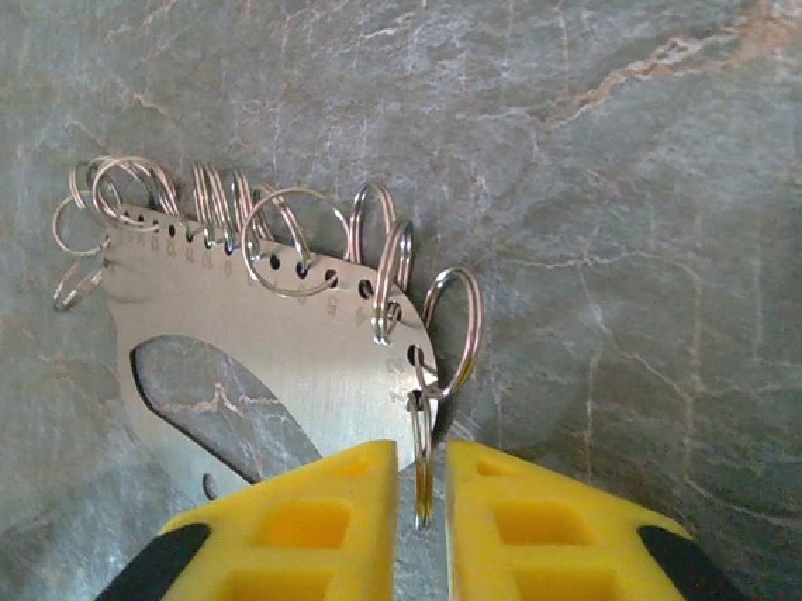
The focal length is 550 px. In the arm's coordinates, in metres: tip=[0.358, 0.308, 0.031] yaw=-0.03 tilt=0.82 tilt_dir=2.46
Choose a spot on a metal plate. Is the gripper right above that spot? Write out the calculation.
Metal plate: at (342, 383)
Spot straight below the gripper: (460, 449)
Gap right in the image ≈ -0.029 m
Gap up in the image ≈ 0.008 m
Image right, in the arm's axes = (cos(yaw), sin(yaw)) = (cos(-0.03), sin(-0.03)) = (1.000, -0.030)
Image up, in the arm's axes = (-sin(yaw), cos(yaw)) = (0.030, 1.000)
Move = gap right × image right + gap up × image up = -0.029 × (1.000, -0.030) + 0.008 × (0.030, 1.000) = (-0.029, 0.009) m
Goal = tip + move = (0.358, 0.308) + (-0.029, 0.009) = (0.329, 0.317) m
Length of the move = √((-0.029)² + 0.009²) = 0.030 m
Lined up (within 0.02 m)? 0.030 ≥ 0.02, so no
